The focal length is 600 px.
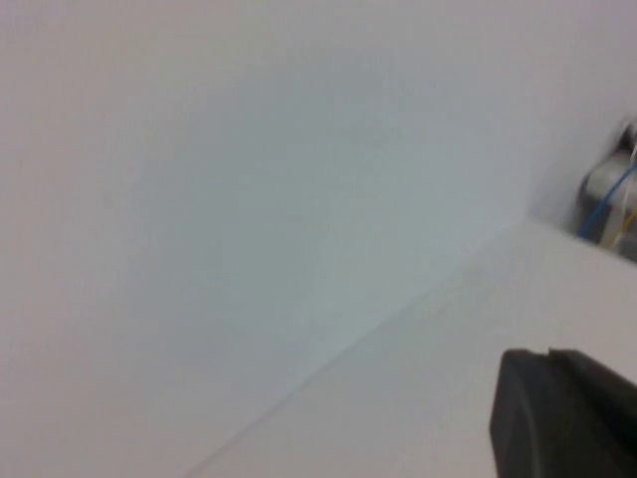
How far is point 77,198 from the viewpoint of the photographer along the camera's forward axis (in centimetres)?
35.4

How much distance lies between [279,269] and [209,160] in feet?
0.476

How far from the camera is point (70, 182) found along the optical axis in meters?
0.346

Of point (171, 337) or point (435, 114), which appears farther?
point (435, 114)

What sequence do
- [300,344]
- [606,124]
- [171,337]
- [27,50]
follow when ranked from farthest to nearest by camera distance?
1. [606,124]
2. [300,344]
3. [171,337]
4. [27,50]

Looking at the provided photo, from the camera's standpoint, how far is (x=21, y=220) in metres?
0.336

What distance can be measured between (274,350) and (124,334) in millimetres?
179

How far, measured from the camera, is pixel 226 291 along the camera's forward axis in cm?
48.9

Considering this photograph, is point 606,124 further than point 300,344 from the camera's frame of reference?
Yes

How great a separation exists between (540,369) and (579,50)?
81.8 centimetres

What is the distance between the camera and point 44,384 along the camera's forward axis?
398 mm

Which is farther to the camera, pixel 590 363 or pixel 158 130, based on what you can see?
pixel 158 130

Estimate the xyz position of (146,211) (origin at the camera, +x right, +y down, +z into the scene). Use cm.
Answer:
(-11.3, -2.2, 39.4)

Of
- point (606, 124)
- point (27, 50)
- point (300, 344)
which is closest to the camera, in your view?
point (27, 50)

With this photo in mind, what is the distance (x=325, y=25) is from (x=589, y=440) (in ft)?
1.333

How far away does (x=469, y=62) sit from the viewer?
2.013 ft

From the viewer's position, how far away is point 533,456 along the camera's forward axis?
0.299 feet

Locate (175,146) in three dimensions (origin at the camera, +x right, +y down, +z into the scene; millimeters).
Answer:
(-93, -63, 389)

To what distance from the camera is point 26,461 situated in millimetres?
416

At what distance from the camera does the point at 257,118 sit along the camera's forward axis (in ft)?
1.412

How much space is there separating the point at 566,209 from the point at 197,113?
0.847 meters

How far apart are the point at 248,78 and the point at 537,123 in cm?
53.1

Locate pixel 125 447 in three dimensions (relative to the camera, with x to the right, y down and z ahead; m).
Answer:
(-0.154, 0.160, 0.481)
